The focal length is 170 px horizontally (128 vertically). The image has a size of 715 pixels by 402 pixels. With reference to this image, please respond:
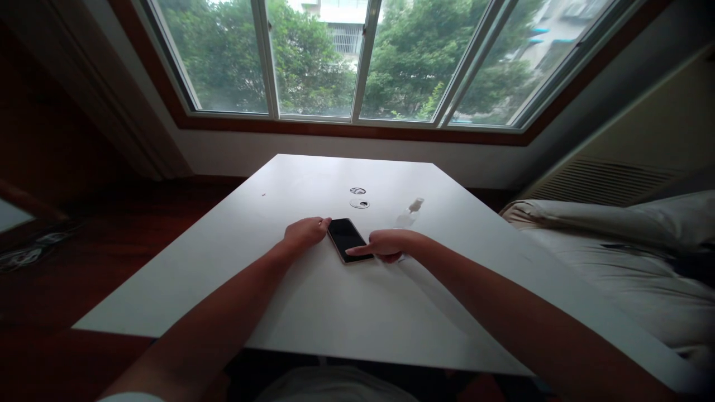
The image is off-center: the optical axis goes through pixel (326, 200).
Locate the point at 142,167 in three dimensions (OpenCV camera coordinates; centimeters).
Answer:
(-212.9, -50.1, 201.2)

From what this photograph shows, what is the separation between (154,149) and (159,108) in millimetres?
572

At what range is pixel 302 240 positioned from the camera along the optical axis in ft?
1.11

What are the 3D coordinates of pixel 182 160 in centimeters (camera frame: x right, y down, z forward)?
(-166.1, -60.0, 200.4)

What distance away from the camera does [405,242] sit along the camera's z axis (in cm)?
30.0

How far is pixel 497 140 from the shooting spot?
1943mm

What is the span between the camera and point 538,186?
6.224ft

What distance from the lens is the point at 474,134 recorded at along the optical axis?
1.92m

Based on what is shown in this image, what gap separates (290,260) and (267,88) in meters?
1.69

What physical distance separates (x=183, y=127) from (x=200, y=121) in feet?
0.56

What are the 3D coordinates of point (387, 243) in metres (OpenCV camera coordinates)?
(0.115, 0.110, 0.328)

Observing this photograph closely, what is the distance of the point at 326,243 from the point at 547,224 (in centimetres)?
157.3

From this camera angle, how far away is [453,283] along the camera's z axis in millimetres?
259

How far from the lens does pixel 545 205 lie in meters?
1.12

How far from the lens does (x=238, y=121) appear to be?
69.60 inches

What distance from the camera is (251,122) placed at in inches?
72.17

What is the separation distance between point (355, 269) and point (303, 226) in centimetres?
16.3
